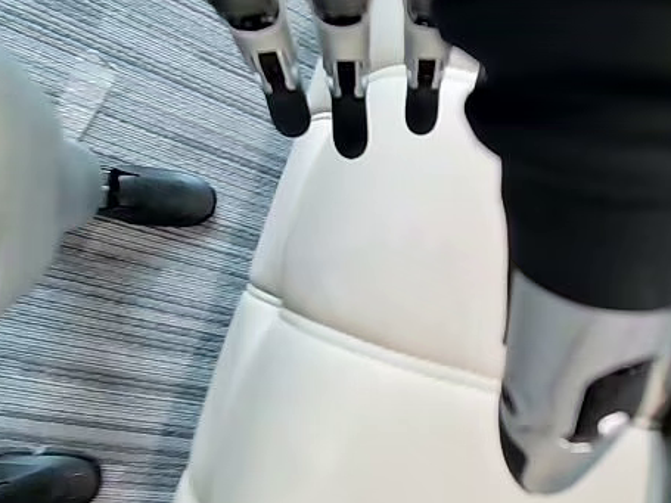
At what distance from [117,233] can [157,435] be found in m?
0.26

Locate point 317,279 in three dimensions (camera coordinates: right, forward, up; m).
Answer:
(-0.011, 0.319, -0.019)

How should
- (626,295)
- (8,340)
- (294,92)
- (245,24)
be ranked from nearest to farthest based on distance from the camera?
(626,295) → (245,24) → (294,92) → (8,340)

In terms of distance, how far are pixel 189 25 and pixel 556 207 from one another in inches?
26.00

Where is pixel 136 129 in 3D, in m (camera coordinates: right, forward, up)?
(-0.246, 0.590, 0.155)

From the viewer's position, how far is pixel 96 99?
1.895ft

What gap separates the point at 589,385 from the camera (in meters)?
0.07

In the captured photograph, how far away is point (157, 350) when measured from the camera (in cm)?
60.9

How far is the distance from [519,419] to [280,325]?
0.28 metres

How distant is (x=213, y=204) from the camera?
1.980 feet

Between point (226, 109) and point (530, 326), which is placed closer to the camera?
point (530, 326)

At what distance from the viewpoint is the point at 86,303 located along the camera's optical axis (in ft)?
1.92

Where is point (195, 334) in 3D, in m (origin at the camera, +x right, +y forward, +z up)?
(-0.179, 0.621, -0.106)

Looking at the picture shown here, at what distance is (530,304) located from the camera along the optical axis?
67 mm

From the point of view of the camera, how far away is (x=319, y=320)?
0.31 meters

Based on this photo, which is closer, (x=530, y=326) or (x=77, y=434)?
(x=530, y=326)

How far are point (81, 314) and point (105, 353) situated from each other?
0.177 feet

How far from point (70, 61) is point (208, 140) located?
0.576 ft

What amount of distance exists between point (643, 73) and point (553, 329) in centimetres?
3.7

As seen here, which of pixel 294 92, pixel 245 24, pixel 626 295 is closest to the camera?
pixel 626 295

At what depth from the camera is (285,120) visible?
176 mm

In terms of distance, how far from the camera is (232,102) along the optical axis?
2.036 feet

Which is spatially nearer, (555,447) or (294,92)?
(555,447)
